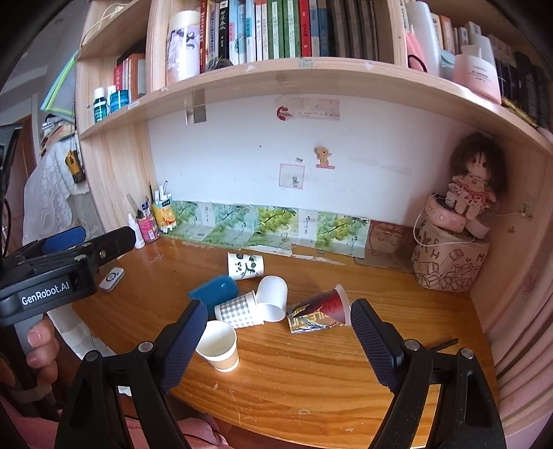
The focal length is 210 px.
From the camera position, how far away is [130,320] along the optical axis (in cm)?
40.3

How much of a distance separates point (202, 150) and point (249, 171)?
182 mm

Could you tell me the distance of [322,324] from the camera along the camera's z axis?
366mm

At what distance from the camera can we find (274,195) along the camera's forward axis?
0.630 m

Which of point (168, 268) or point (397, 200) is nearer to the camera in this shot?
point (397, 200)

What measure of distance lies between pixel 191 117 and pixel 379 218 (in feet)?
2.164

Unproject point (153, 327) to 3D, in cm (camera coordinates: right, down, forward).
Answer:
(-28.5, 18.9, 39.6)

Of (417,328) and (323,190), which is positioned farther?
(323,190)

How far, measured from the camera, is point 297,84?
12.27 inches

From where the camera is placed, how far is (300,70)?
0.202 metres

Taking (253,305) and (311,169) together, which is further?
(311,169)

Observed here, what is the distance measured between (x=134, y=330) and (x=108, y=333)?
0.085 meters

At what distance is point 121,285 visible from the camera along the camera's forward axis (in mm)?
502

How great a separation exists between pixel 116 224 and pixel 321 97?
75.3 cm

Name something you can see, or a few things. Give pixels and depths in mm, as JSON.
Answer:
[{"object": "long pale wooden bookshelf", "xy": [311, 74], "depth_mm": 220}]

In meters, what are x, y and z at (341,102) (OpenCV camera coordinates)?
(0.152, -0.352, 0.430)

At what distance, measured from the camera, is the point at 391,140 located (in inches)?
17.40

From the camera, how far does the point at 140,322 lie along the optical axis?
0.403 metres
